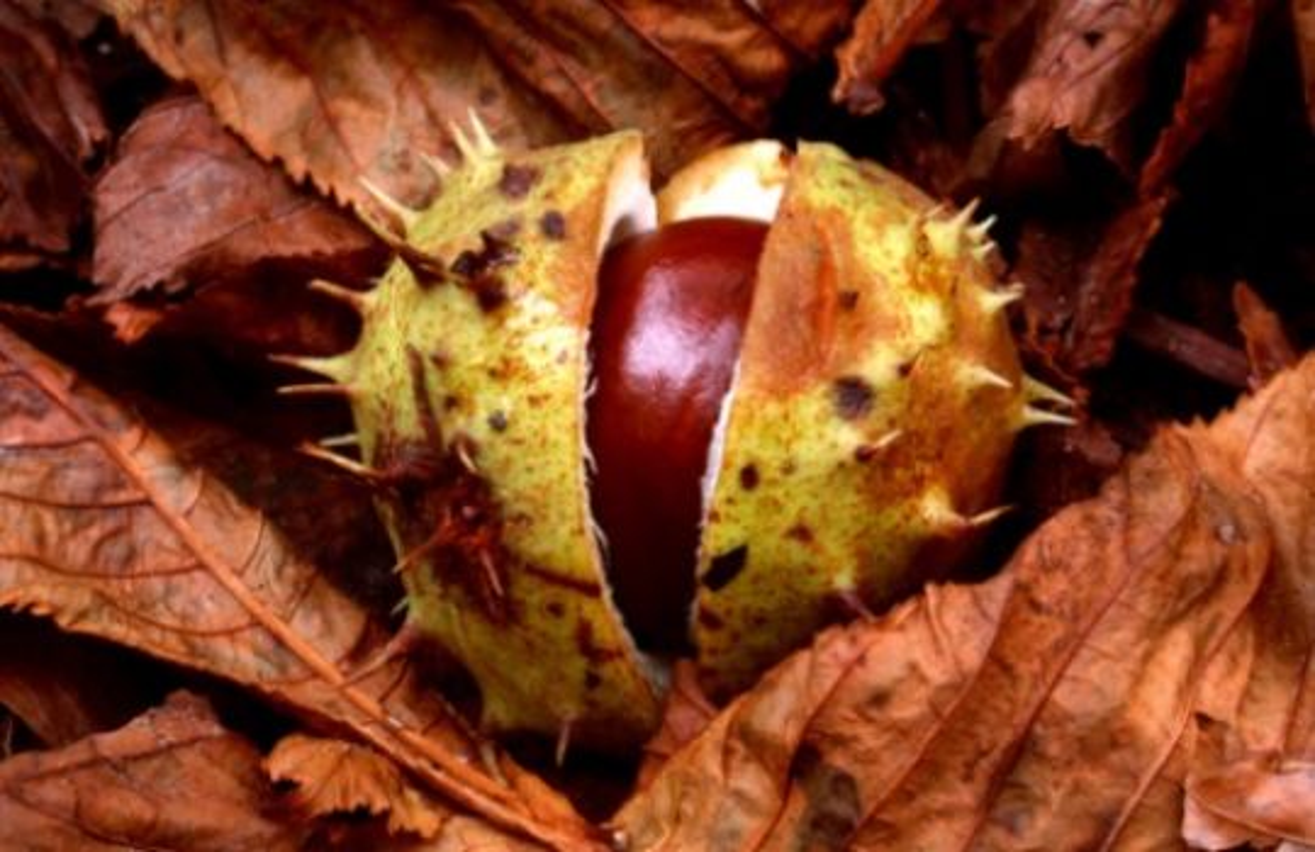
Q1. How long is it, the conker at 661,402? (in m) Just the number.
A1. 0.032

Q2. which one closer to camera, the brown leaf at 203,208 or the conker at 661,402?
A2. conker

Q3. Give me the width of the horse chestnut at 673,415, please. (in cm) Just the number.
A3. 4.8

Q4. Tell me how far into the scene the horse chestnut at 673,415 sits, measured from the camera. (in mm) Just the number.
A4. 210

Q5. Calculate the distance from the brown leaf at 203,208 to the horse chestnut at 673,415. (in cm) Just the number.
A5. 5.6

